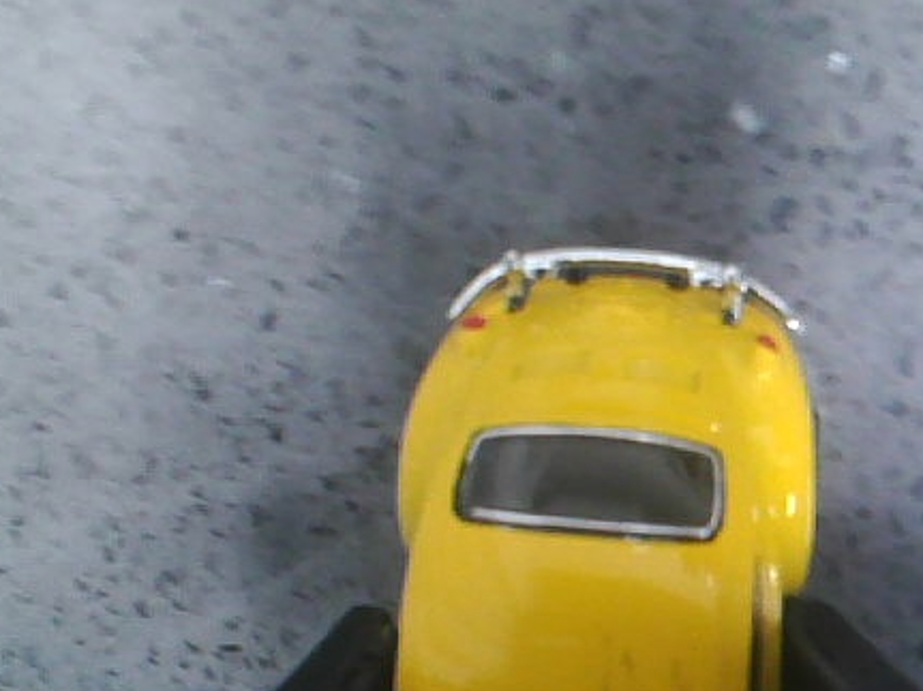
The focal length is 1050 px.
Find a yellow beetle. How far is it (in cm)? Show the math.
Pixel: (607, 458)
Endpoints: (401, 615), (777, 633)
Size in the image = sqrt((777 - 401)^2 + (633 - 615)^2) = 376 px
Physical size ≈ 3.4 cm
Distance from the camera = focal length * physical size / size in the image = 1050 * 3.4 / 376 = 9.5 cm
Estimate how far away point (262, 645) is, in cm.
14.8
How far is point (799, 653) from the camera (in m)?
0.101
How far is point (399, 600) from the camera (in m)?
0.142
